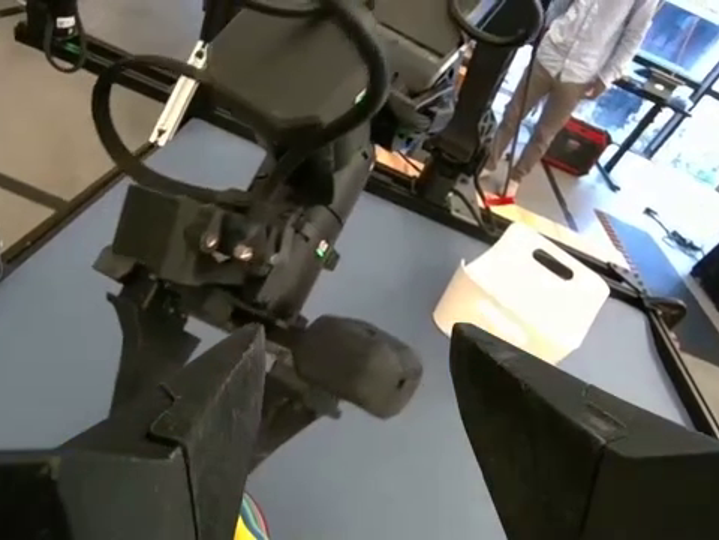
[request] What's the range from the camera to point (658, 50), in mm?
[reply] 4233 millimetres, roughly.
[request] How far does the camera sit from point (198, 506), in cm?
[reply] Its depth is about 6 centimetres.
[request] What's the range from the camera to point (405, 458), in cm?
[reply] I'd estimate 40 centimetres.
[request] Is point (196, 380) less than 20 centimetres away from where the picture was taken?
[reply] yep
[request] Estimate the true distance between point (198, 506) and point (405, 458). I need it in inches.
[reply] 14 inches or so.
